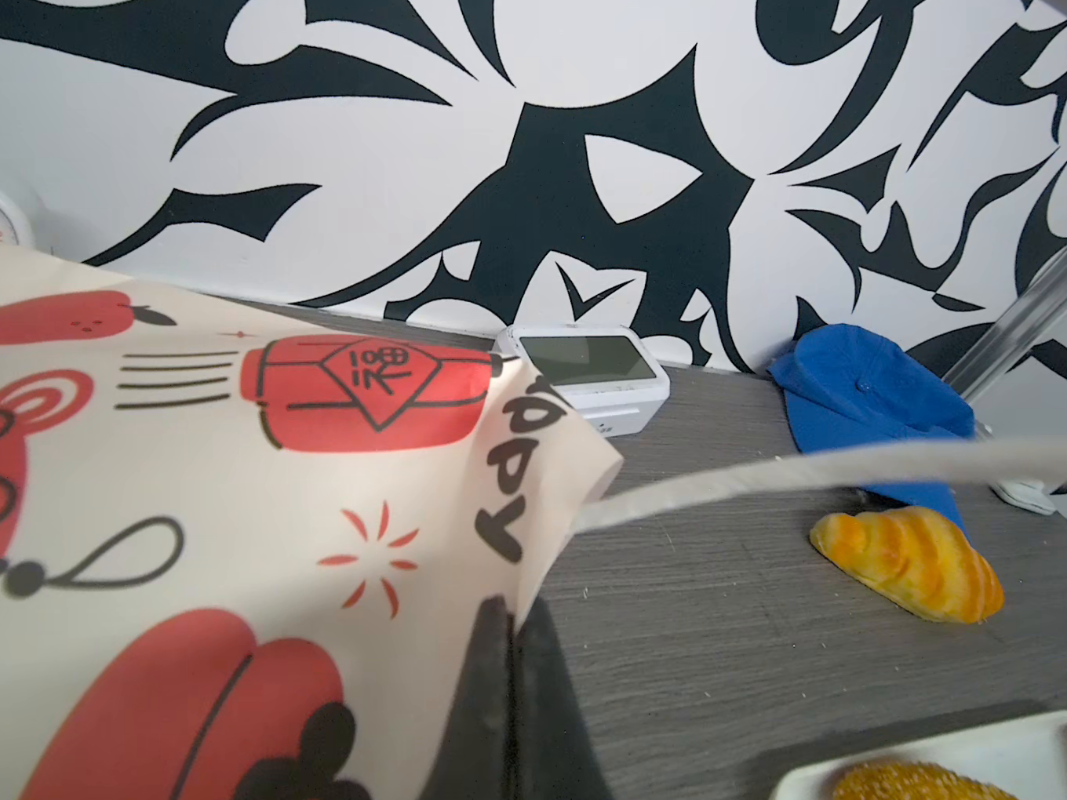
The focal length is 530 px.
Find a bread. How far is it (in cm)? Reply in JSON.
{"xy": [899, 550], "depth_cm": 36.5}
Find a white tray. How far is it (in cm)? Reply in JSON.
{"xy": [1019, 755], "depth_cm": 30.9}
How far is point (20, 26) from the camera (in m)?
0.299
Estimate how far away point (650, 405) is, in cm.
40.4
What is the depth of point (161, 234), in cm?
38.1
